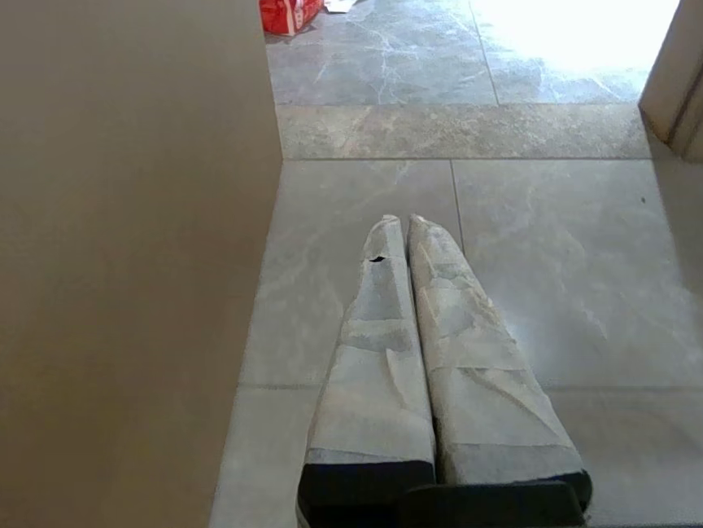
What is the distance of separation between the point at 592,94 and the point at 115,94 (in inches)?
53.33

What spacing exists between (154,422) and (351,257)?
57.4 centimetres

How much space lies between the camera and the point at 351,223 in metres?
1.11

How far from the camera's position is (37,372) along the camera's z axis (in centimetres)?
34.7

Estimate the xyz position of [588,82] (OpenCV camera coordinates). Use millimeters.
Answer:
(672, -513, 1484)

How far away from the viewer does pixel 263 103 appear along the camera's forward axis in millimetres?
1066

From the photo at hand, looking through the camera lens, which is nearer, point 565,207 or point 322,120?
point 565,207

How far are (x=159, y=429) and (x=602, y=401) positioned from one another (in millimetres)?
651

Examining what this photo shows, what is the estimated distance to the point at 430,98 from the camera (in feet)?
4.75

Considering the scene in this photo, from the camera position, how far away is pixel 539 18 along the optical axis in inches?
70.12

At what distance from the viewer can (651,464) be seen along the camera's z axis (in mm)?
751

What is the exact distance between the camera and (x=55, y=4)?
36.2 cm

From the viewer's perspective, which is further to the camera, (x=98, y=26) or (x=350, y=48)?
(x=350, y=48)

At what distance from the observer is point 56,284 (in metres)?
0.37

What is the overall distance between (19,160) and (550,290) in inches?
34.34

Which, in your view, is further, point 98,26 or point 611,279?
point 611,279

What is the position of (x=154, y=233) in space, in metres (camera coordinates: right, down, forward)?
(-0.198, -0.031, 0.534)

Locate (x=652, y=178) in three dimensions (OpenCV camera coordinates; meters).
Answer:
(0.684, -0.193, 1.187)

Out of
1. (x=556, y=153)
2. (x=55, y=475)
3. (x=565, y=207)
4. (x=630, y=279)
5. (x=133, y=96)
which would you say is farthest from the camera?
(x=556, y=153)

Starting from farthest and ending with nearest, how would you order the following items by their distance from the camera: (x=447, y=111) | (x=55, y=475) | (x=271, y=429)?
(x=447, y=111), (x=271, y=429), (x=55, y=475)

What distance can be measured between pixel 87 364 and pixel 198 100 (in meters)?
0.38

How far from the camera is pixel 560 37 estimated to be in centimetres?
168.1

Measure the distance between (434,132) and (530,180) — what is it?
28.1 cm
